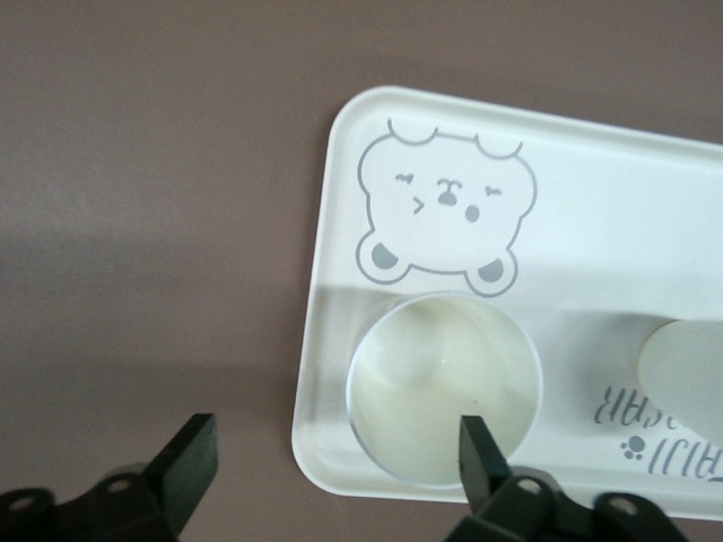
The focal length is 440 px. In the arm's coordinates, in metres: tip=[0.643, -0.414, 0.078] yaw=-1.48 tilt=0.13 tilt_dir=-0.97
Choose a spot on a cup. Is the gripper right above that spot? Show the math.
Cup: pixel (445, 356)
Where the gripper would land: (331, 387)
Offset right in the picture ≈ 0.064 m
Offset up in the picture ≈ 0.014 m
Picture right, in the arm's axes = (cos(yaw), sin(yaw)) = (cos(-1.48), sin(-1.48)) = (0.091, -0.996)
Picture up, in the arm's axes = (-sin(yaw), cos(yaw)) = (0.996, 0.091)
Move = offset right · picture right + offset up · picture up = 0.064 · (0.091, -0.996) + 0.014 · (0.996, 0.091) = (0.020, -0.062) m
New position = tip + move = (0.643, -0.414) + (0.020, -0.062) = (0.663, -0.476) m
Distance to move = √(0.020² + (-0.062)²) = 0.065 m
Lined up (within 0.02 m)? 0.065 ≥ 0.02, so no
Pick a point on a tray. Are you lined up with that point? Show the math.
Tray: pixel (585, 228)
Where the gripper would land: (331, 387)
Offset right in the picture ≈ 0.149 m
Offset up in the picture ≈ 0.085 m
Picture right, in the arm's axes = (cos(yaw), sin(yaw)) = (cos(-1.48), sin(-1.48)) = (0.091, -0.996)
Picture up, in the arm's axes = (-sin(yaw), cos(yaw)) = (0.996, 0.091)
Move = offset right · picture right + offset up · picture up = 0.149 · (0.091, -0.996) + 0.085 · (0.996, 0.091) = (0.098, -0.141) m
New position = tip + move = (0.643, -0.414) + (0.098, -0.141) = (0.741, -0.555) m
Distance to move = √(0.098² + (-0.141)²) = 0.172 m
Lined up (within 0.02 m)? 0.172 ≥ 0.02, so no
